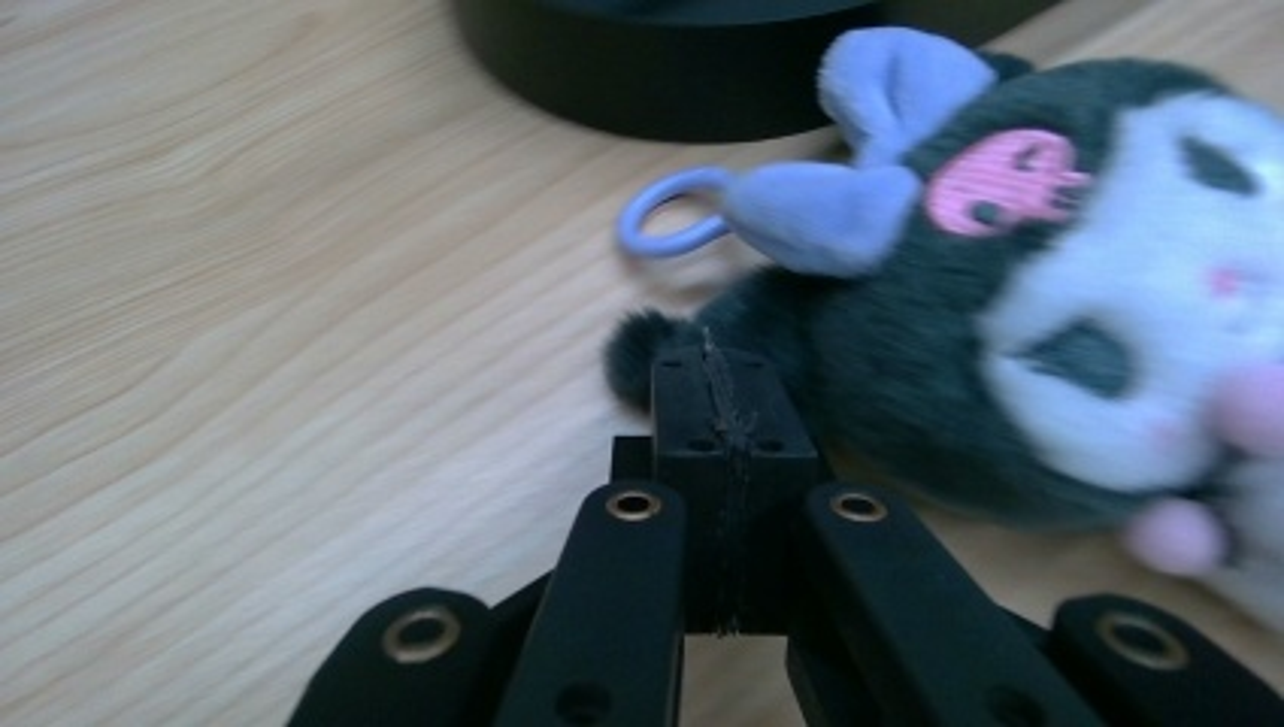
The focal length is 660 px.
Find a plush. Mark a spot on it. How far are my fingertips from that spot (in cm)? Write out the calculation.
Where the fingertips would meet: at (698, 407), depth ≈ 11.4 cm
Plush: at (1009, 310), depth ≈ 8.7 cm
Ahead = object depth - fingertip depth = 8.7 - 11.4 = -2.7 cm
Right of the fingertips ≈ 3.9 cm
Down from the fingertips ≈ -1.5 cm
Straight-line distance = √(ahead² + right² + down²) = √((-2.7)² + 3.9² + (-1.5)²) = 5.0 cm
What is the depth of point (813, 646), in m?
0.072
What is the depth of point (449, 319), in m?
0.136
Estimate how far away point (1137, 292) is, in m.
0.081
